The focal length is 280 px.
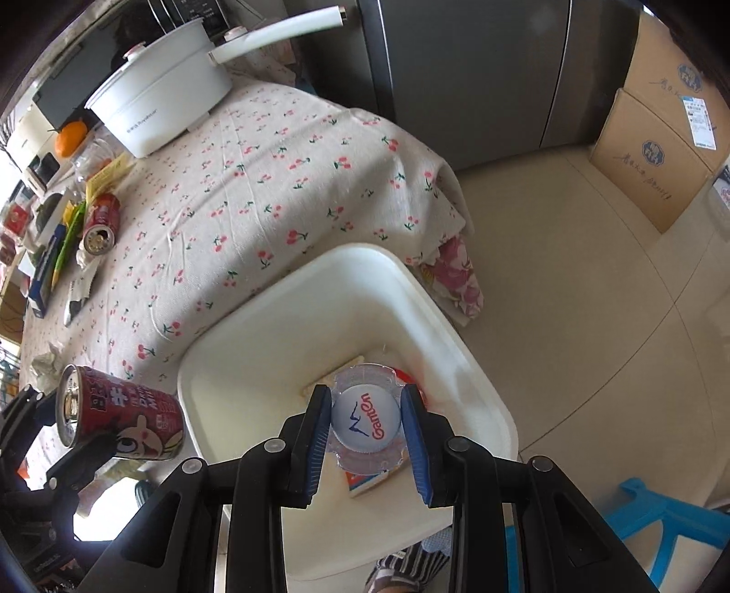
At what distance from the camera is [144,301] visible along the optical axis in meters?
0.186

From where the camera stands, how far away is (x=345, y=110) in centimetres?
21.4

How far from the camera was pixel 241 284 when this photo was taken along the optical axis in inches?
7.61

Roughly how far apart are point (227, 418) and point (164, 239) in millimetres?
184

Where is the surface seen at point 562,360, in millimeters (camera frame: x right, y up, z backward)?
(342, -69, -404)

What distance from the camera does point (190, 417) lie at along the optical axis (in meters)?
0.196

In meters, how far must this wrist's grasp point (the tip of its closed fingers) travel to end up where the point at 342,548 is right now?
0.141

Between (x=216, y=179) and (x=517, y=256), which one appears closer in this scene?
(x=216, y=179)

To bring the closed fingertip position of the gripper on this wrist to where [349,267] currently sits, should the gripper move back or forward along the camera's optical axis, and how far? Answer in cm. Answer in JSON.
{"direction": "forward", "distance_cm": 10.5}

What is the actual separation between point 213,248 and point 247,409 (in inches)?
7.26

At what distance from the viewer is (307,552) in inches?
6.59

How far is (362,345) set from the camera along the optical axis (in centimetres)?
40.0

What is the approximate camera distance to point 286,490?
2.50 inches

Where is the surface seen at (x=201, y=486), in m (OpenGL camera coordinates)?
(-0.044, -0.044, -0.055)

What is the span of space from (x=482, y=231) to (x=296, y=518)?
0.554 meters

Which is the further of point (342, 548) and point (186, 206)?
point (186, 206)

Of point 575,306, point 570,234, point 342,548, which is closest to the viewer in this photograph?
point 342,548

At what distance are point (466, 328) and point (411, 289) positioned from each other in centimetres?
27.6

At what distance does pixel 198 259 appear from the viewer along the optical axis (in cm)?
18.4

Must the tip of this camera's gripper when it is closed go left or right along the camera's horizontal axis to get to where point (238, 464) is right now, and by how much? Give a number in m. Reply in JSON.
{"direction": "left", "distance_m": 0.038}

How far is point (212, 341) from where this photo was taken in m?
0.217

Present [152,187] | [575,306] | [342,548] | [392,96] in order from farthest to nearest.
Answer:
[575,306]
[392,96]
[152,187]
[342,548]

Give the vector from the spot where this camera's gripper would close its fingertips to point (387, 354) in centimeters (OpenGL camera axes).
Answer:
(3.0, -1.5, -30.4)

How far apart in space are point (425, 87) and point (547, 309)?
0.430 metres

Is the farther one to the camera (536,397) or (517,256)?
(517,256)

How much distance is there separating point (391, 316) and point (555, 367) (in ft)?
1.069

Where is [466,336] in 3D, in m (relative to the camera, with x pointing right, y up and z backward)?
(0.164, -0.026, -0.441)
